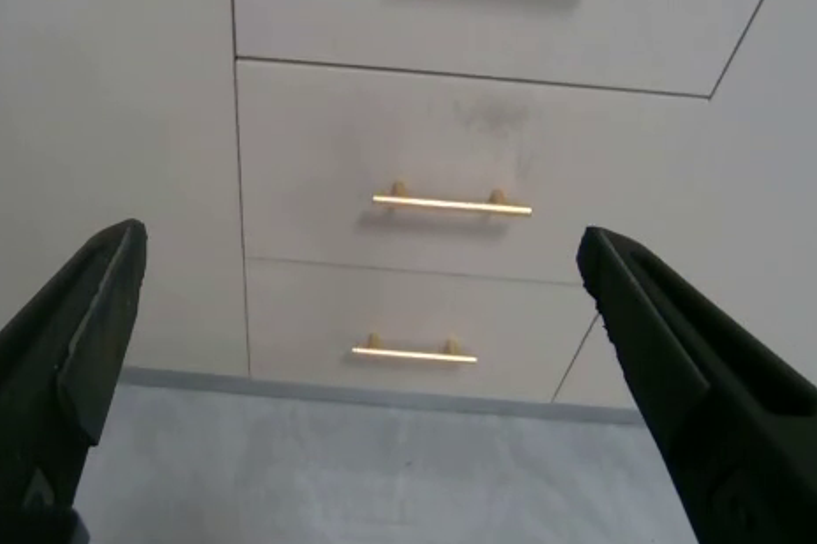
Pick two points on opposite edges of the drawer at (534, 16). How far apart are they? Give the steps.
Physical size ≈ 35.1 cm
Edge pixels: (236, 16), (750, 16)
Size in the image = 750 − 236 = 514 px
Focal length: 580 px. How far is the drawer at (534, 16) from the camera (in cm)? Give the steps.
Distance = focal length × physical size / size in the image = 580 × 35.1 / 514 = 39.6 cm
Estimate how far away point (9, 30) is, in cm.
41.9
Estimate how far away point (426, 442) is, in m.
0.741
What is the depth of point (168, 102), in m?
0.454
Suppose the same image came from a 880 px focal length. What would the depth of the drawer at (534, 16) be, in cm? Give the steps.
Distance = focal length × physical size / size in the image = 880 × 35.1 / 514 = 60.1 cm
